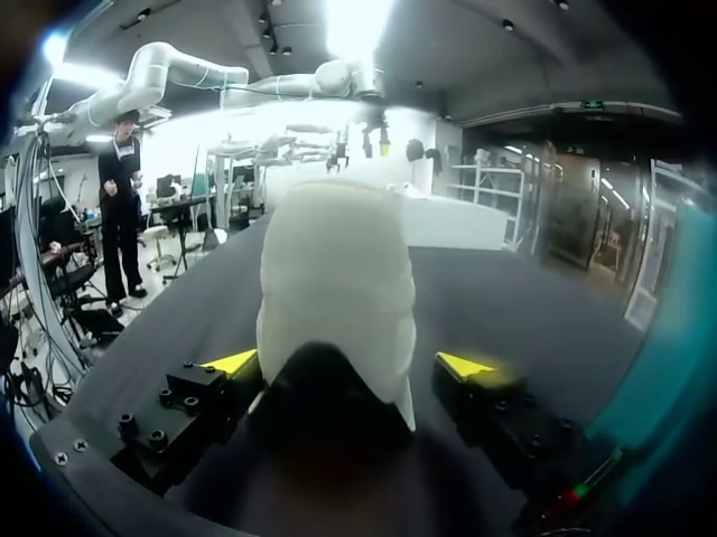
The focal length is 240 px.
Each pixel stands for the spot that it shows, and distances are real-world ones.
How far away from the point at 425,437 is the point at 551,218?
13.383 feet

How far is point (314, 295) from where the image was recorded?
0.080m

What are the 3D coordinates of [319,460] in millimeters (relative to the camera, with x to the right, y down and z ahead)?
(-15, 94, 89)

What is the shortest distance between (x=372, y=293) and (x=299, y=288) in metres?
0.025

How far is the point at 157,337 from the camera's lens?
0.154 meters

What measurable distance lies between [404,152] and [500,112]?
7.314 feet

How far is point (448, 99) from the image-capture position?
3675 mm

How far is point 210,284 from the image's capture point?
0.259 meters

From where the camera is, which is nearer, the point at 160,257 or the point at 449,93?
the point at 160,257

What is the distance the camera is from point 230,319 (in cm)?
19.6

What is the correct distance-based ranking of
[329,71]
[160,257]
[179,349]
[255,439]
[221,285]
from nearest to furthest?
[255,439], [179,349], [221,285], [329,71], [160,257]

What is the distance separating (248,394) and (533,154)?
13.007 ft

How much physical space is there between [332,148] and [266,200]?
265.7 centimetres

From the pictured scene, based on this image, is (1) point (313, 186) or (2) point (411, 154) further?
(2) point (411, 154)

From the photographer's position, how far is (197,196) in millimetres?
1983

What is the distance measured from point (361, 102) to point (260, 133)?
4.752 ft

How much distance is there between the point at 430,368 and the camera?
15.4cm

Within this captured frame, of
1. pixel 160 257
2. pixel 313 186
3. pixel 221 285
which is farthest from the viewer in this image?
pixel 160 257

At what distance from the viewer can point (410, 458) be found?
0.292 feet

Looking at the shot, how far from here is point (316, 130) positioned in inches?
59.79

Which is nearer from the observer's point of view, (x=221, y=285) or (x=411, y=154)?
(x=221, y=285)

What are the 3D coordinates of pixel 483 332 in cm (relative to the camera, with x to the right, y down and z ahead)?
(12.6, 5.9, 19.5)

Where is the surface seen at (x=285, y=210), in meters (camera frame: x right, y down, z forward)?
(-0.022, -0.021, 0.077)
